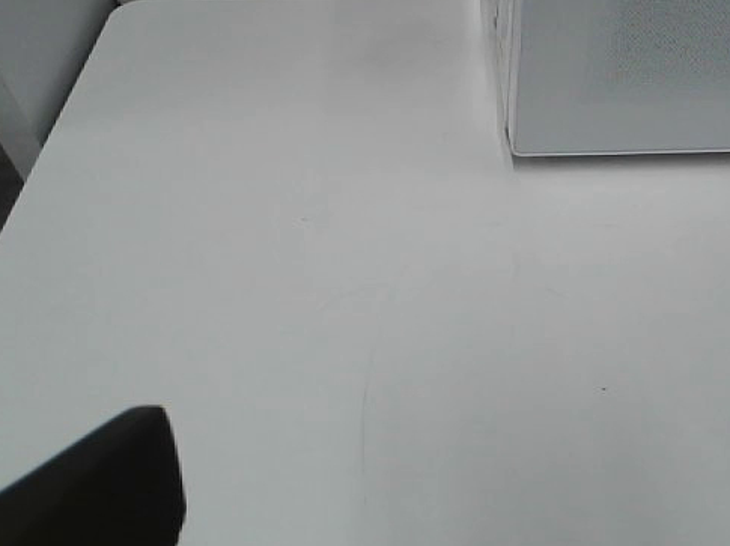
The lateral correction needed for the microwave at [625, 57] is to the right.
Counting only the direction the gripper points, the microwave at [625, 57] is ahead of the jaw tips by 15 in.
